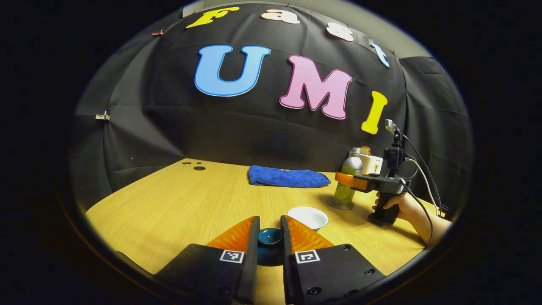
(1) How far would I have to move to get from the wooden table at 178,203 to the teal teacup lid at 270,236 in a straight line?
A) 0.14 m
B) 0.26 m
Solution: B
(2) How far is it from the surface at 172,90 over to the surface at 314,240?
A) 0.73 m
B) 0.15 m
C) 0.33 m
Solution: A
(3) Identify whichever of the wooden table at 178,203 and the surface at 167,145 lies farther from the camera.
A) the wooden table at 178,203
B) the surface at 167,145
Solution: B
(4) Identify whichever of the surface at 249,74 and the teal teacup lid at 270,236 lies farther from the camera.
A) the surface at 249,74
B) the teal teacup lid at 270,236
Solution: A
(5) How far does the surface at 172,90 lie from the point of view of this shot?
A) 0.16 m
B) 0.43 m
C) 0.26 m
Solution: B
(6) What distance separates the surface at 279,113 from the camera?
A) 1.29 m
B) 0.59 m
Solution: B
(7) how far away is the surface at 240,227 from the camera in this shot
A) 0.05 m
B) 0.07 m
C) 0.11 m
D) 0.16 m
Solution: C
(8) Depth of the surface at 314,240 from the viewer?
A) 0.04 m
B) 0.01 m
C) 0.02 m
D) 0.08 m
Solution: D
